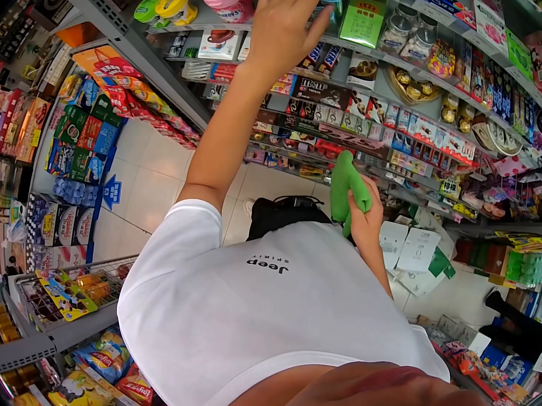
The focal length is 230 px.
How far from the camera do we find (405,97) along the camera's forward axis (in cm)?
36.9

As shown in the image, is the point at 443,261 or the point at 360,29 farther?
the point at 443,261

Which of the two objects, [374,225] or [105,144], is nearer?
[374,225]

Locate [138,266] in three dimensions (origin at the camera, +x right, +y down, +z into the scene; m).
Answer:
(-0.145, 0.067, 0.208)

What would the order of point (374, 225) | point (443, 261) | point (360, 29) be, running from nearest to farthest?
point (360, 29)
point (374, 225)
point (443, 261)

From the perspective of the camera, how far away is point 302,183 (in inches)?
59.64

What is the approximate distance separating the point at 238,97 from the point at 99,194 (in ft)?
6.888

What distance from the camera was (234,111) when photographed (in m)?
0.293

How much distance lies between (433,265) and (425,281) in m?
0.134

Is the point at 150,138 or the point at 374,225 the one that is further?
the point at 150,138

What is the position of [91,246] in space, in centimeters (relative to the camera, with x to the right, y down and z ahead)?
(-175.6, 40.4, 164.2)

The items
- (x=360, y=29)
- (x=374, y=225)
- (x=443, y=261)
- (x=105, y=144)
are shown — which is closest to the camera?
(x=360, y=29)

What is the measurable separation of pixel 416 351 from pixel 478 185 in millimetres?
918

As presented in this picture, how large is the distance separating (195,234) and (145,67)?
0.488 meters

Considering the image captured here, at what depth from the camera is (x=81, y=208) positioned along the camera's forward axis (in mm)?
1460

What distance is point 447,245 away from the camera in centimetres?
124.7

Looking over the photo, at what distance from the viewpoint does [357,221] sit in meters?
0.383

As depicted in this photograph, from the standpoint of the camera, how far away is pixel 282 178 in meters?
1.559

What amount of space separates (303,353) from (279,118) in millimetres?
755

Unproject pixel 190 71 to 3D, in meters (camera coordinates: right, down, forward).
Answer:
(-0.247, -0.387, 0.561)

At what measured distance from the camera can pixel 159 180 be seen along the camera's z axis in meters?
1.702

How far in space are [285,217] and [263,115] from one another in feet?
1.363

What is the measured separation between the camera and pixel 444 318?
126.4 centimetres
